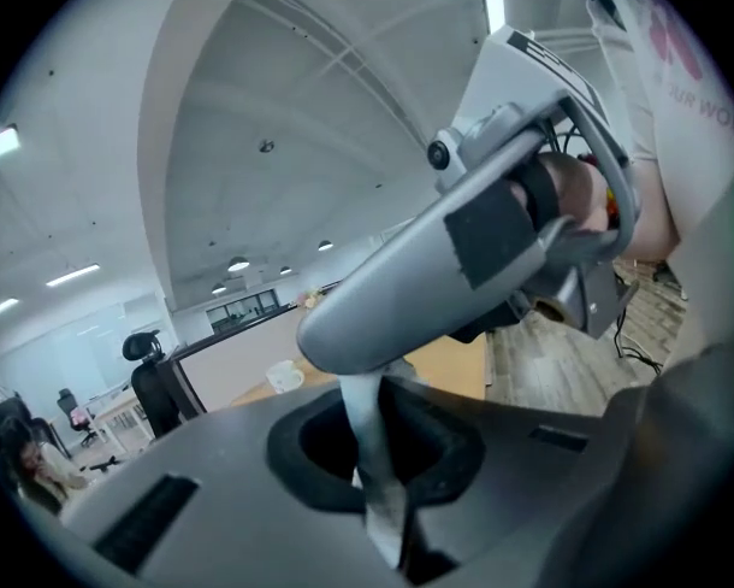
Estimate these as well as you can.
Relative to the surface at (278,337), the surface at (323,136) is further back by 1.57 metres.
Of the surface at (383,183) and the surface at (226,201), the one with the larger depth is the surface at (383,183).
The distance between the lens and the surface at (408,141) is 3.07 metres.
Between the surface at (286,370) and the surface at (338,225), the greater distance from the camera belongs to the surface at (338,225).
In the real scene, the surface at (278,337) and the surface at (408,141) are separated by 4.31 metres, point to point.
